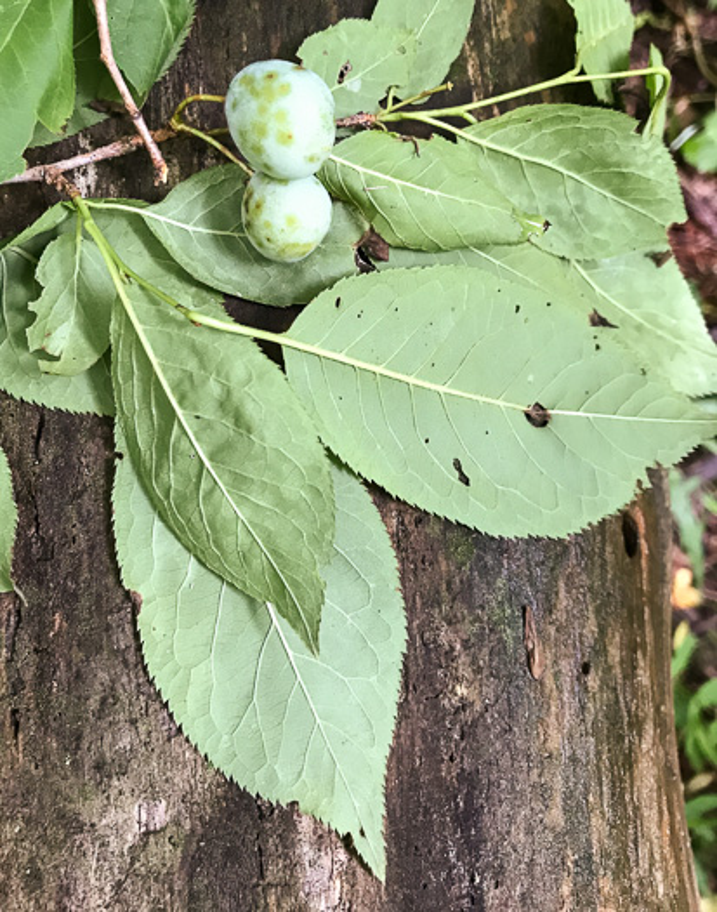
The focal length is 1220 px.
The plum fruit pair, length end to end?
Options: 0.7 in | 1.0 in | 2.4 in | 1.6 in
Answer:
1.6 in
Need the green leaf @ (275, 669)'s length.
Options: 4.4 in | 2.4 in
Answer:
4.4 in
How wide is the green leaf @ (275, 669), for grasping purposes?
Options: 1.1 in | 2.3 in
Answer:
2.3 in
